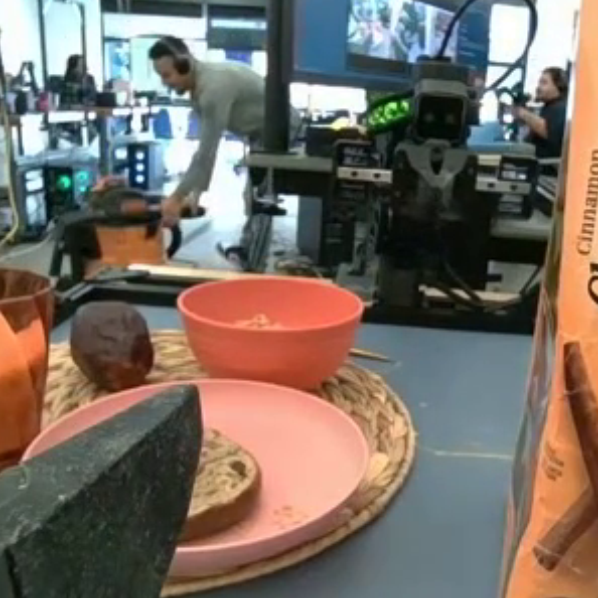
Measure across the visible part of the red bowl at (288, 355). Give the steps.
Physical size ~ 13.1 cm
Edge pixels: (182, 317), (353, 340)
Size in the image = sqrt((353 - 182)**2 + (340 - 317)**2) = 173 px
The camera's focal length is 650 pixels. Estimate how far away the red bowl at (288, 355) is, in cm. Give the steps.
Distance = focal length * physical size / size in the image = 650 * 13.1 / 173 = 49.2 cm
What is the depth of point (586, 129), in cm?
18.5
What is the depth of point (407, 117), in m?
0.641
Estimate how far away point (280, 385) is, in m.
0.473
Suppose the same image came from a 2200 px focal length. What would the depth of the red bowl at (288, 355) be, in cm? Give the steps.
Distance = focal length * physical size / size in the image = 2200 * 13.1 / 173 = 166.6 cm
